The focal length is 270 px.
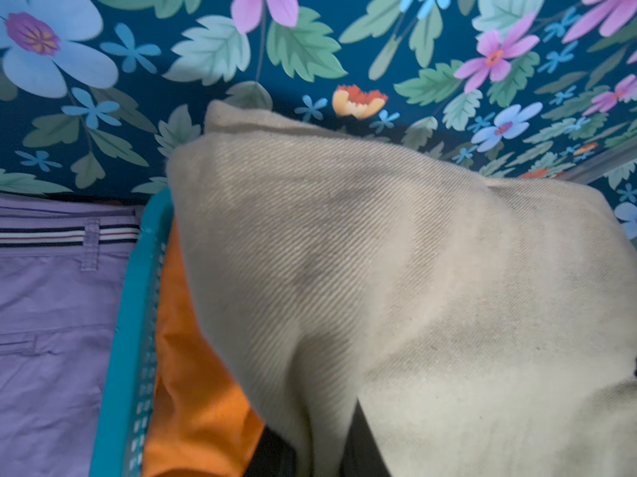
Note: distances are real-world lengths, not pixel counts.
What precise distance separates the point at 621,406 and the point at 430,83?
277 millimetres

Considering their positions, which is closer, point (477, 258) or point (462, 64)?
point (477, 258)

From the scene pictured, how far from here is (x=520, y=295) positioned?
14.8 cm

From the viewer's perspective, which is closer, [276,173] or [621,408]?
[276,173]

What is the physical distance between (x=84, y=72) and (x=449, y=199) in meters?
0.26

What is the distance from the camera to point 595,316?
0.16 m

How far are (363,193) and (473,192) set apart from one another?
8.3cm

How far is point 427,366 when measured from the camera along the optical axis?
0.11m

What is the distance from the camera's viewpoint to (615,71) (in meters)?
0.32

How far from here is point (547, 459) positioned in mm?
142

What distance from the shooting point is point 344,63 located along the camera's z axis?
232 millimetres

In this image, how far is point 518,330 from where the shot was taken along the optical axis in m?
0.14

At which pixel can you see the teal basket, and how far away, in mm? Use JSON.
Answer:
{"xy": [126, 350], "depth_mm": 194}

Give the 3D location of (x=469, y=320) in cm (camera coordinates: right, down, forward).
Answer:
(7.4, 3.8, 12.8)

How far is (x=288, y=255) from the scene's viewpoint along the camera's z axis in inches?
3.06

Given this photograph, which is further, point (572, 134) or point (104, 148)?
point (572, 134)

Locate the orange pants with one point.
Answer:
(193, 392)

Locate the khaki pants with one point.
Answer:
(405,289)

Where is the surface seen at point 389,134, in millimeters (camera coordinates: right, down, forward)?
(88, -120, 326)
